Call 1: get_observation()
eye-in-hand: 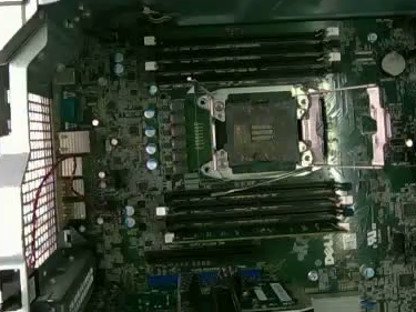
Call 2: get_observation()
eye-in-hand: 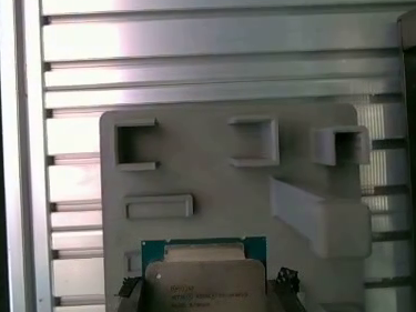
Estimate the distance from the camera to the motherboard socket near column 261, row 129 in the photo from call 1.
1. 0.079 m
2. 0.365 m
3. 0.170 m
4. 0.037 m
2.
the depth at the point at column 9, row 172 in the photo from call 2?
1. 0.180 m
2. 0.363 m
2.
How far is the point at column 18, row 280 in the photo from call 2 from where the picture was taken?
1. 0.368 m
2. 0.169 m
1.
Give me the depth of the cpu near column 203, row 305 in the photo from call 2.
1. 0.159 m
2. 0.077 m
1.
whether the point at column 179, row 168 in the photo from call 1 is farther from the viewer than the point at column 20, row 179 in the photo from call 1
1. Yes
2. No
1.
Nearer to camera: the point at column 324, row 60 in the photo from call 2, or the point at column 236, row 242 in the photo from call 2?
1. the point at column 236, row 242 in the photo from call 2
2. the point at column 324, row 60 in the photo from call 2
1.
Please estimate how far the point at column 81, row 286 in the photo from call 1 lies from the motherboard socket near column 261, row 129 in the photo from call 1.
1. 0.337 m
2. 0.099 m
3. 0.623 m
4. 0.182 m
4.
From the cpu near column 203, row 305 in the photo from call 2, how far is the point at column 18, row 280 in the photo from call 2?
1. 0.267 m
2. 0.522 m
1.
